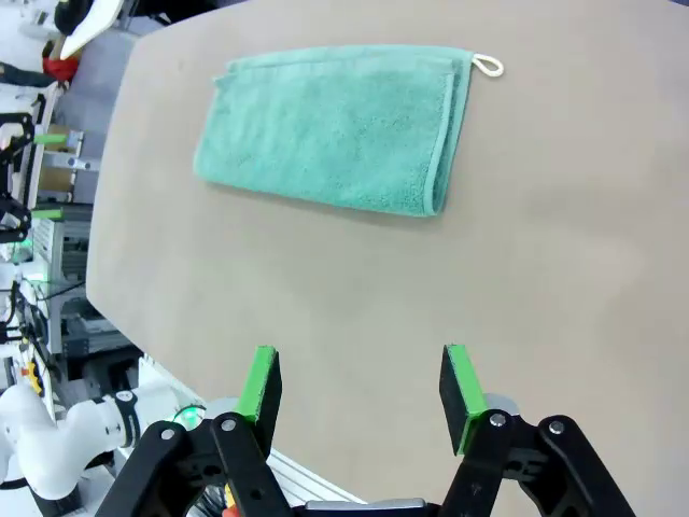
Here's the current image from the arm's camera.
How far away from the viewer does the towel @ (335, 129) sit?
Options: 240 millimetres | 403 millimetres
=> 403 millimetres
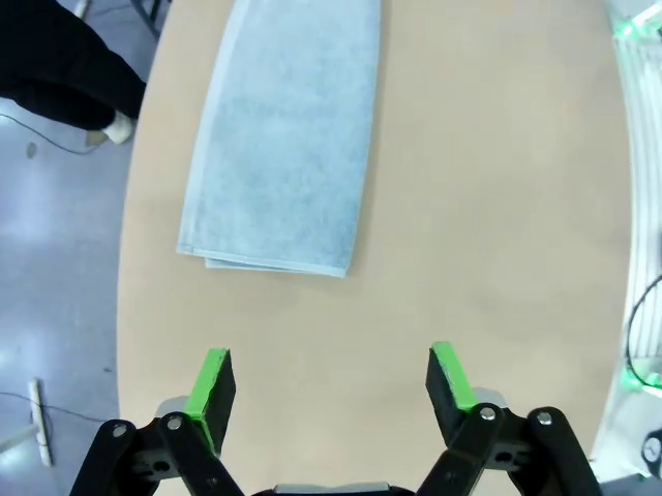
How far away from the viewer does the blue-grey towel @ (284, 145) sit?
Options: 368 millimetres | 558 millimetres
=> 368 millimetres
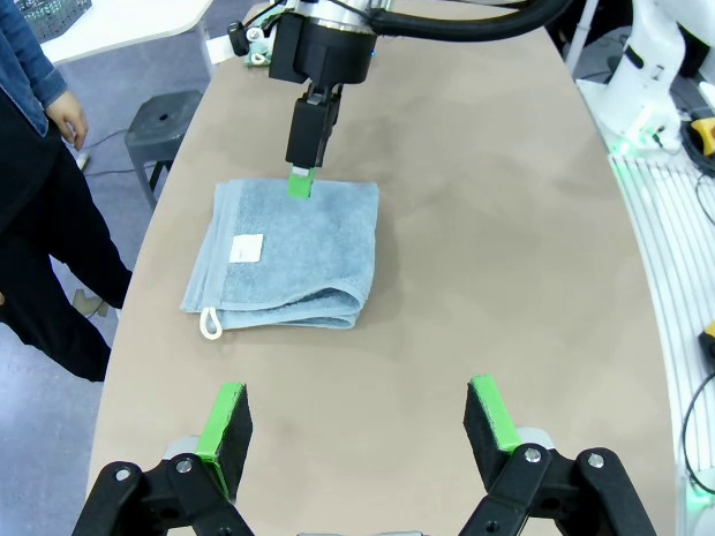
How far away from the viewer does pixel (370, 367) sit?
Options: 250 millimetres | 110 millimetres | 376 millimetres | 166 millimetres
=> 376 millimetres
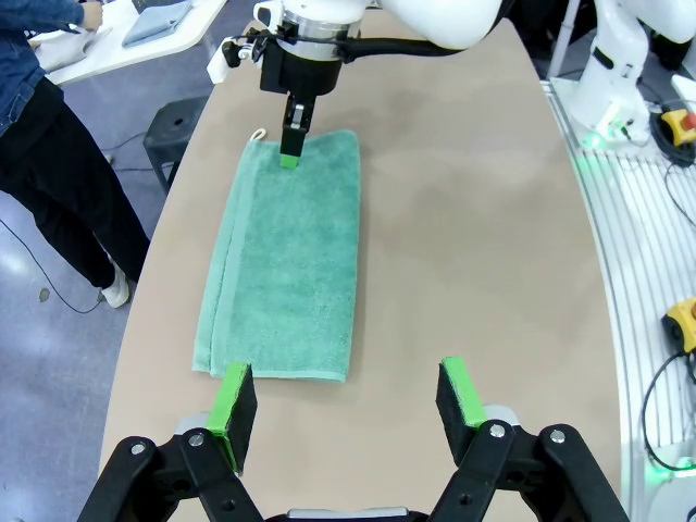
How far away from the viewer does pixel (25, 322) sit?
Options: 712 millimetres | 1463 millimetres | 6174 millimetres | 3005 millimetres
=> 1463 millimetres
